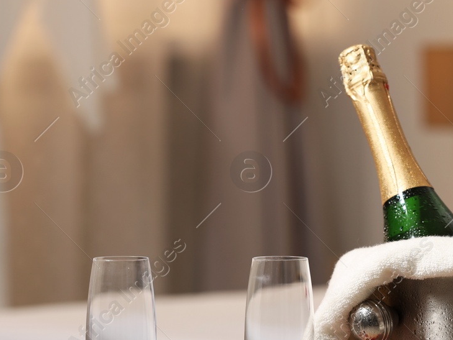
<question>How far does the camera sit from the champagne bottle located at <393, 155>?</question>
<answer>~4.4ft</answer>
